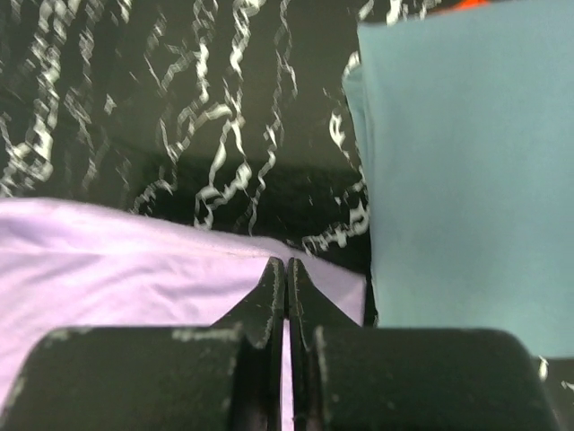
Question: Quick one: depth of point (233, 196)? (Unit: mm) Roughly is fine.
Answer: 306 mm

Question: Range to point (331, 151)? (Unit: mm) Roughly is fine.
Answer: 289 mm

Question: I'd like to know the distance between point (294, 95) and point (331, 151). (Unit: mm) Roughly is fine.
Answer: 59 mm

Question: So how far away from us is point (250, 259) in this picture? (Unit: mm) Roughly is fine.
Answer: 291 mm

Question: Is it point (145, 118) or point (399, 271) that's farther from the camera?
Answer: point (145, 118)

